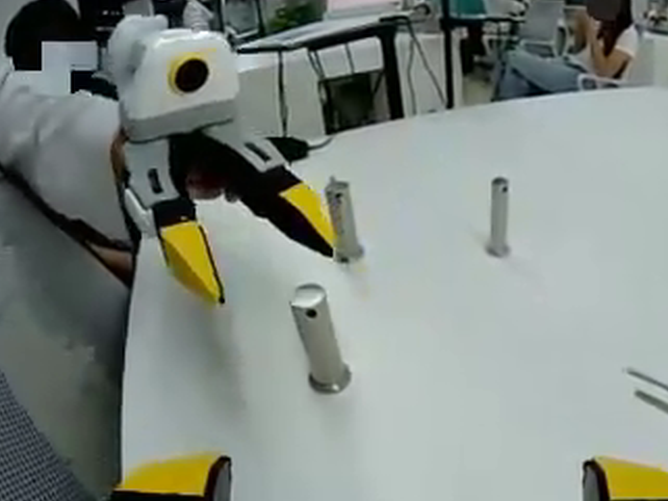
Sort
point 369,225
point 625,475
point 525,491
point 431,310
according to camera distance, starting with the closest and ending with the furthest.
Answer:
point 625,475 → point 525,491 → point 431,310 → point 369,225

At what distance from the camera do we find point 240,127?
11.32 inches

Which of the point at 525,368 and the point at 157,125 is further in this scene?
the point at 157,125

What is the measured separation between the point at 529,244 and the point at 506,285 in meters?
0.064

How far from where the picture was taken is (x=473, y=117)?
0.686 m

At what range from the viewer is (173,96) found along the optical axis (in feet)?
0.801

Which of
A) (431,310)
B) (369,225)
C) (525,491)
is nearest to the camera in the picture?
(525,491)

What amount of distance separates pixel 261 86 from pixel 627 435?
1.975 metres

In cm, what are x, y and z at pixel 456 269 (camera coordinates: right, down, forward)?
(9.4, 1.4, 32.9)

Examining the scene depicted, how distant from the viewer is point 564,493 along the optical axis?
6.27 inches

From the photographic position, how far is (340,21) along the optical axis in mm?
823

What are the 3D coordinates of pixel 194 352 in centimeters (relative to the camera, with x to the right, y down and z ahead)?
(-10.1, 7.1, 29.8)

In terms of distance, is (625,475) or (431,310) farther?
(431,310)

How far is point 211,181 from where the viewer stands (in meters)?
0.296

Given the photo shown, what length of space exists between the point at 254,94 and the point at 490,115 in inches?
57.23

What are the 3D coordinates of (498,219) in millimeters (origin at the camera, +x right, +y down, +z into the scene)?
(126, -25, 321)

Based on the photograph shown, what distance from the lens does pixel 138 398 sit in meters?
0.266

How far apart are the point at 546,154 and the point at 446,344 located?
1.200ft

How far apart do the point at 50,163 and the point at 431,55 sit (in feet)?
6.817

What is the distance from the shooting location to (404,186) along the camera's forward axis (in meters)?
0.479

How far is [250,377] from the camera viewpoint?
0.879 ft

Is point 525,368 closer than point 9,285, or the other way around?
point 525,368

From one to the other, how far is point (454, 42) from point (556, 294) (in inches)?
77.20
